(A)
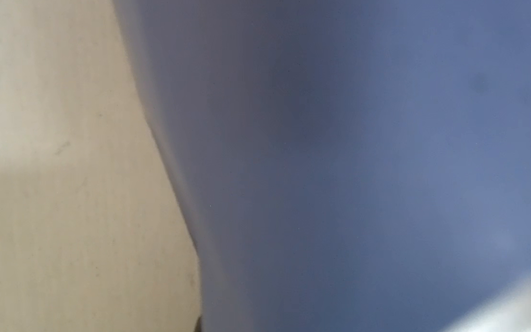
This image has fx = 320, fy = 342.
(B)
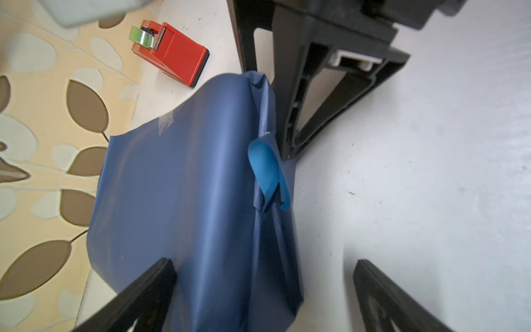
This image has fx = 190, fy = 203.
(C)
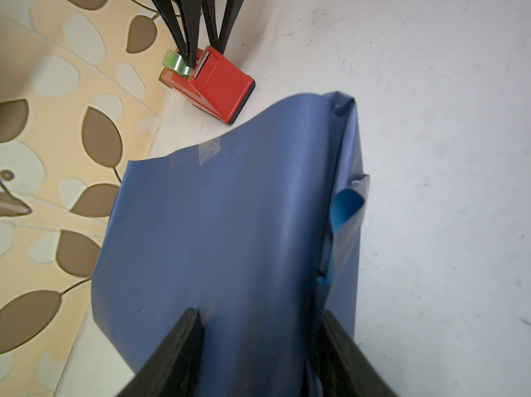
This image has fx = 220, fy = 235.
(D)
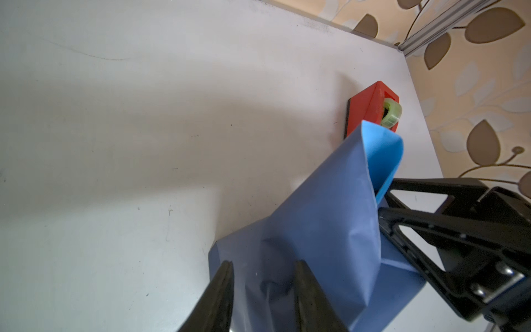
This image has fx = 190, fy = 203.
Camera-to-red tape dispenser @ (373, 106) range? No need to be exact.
12 inches
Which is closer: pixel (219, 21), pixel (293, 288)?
pixel (293, 288)
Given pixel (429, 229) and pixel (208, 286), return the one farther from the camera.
pixel (429, 229)
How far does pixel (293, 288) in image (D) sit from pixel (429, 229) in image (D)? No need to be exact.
4 inches
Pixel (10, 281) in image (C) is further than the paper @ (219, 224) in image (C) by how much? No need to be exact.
10 inches
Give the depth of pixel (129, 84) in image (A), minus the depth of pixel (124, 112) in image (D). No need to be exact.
-5 inches
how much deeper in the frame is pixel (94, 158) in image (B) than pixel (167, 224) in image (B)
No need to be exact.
13 inches
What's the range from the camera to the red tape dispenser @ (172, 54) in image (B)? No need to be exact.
10 inches
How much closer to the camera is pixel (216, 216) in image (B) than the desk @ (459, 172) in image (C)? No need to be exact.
1 inch
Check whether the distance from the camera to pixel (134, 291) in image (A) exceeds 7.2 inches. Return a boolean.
false
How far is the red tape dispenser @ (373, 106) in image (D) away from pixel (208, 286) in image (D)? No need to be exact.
14 inches
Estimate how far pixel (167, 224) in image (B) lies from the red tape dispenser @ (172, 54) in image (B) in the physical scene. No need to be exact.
10 inches
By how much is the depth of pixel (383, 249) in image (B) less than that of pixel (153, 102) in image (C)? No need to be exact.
17 inches
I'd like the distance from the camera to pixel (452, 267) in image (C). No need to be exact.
4 inches
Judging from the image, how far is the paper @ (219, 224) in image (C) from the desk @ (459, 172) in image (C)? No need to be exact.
5 inches
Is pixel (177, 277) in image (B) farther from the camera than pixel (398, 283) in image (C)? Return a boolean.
false
